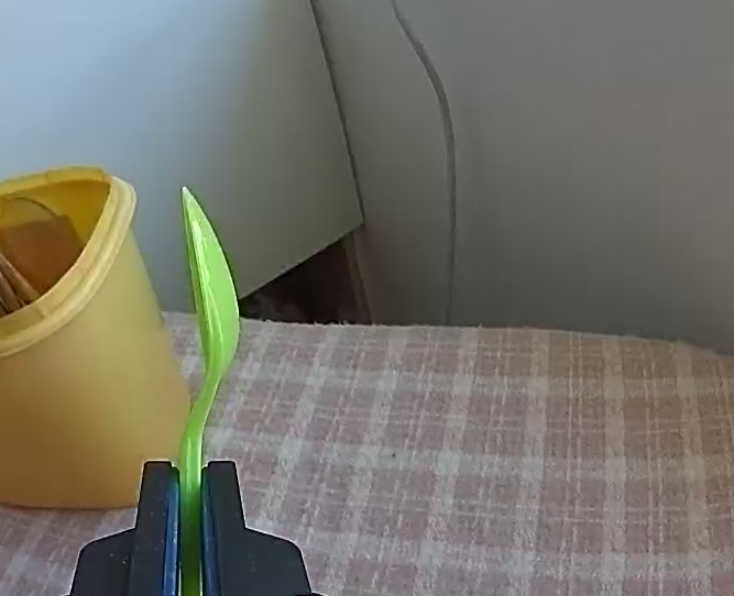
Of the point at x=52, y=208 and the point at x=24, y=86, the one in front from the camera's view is the point at x=52, y=208.
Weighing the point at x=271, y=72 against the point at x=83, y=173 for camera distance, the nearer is the point at x=83, y=173.
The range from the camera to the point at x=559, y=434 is 31.8 cm.
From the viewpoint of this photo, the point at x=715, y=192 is 33.9 cm away.
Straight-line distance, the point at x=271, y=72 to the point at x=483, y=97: 19.8 cm.
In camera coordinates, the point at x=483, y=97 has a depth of 45.0 cm.
